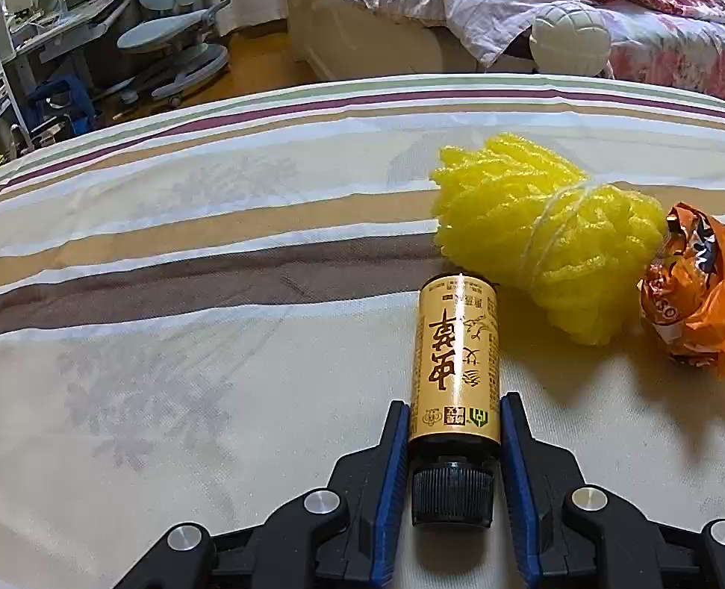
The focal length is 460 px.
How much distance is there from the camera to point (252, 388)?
142mm

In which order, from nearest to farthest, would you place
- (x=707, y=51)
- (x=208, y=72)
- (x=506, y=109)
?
1. (x=506, y=109)
2. (x=707, y=51)
3. (x=208, y=72)

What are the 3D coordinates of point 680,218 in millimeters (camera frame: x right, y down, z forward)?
(97, -25, 115)

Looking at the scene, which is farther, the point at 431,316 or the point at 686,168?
the point at 686,168

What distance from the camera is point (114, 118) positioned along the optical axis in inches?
73.63

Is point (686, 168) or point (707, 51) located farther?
point (707, 51)

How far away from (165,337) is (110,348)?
26 millimetres

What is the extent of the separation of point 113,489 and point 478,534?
113 millimetres

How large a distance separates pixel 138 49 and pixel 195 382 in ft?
6.891

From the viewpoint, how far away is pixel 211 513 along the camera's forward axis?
0.116 m

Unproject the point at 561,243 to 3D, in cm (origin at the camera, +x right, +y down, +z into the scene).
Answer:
(5.1, -1.3, 11.0)

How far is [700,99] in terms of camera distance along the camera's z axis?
25.2 cm

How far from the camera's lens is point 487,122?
231 millimetres

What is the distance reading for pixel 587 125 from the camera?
0.733 ft

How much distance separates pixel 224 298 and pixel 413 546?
0.110 metres

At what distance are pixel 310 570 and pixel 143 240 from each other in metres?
0.181

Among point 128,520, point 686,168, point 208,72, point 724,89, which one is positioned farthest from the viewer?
point 208,72

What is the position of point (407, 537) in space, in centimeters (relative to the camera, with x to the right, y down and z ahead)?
(0.9, 6.2, 10.5)

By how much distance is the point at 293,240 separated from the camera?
0.184 m

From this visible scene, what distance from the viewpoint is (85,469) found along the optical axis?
128 mm

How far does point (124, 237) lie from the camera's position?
0.676 feet

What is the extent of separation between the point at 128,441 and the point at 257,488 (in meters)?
0.052
